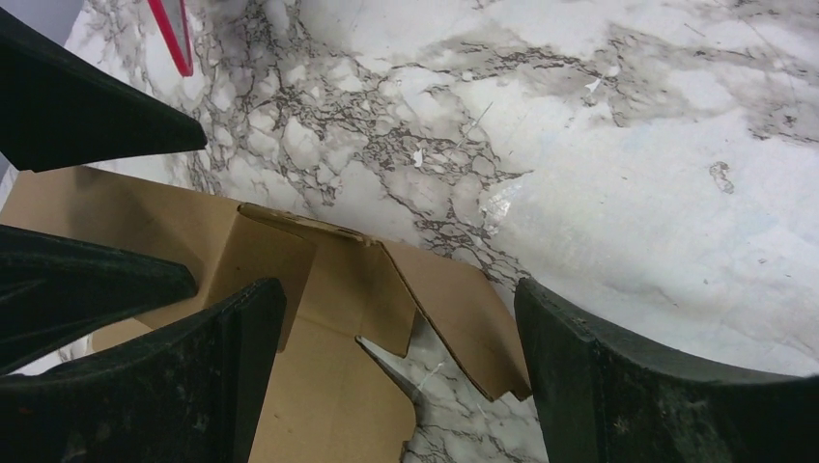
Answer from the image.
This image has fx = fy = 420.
How far in front of the end effector tip, along its axis, is the cardboard at pixel <362, 282>?
1: 18.8 cm
2: 41.2 cm
3: 3.9 cm
4: 8.6 cm
Answer: 3
Is the cardboard at pixel <362, 282> to the gripper's left or to its right?
1: left
2: right
Answer: 1
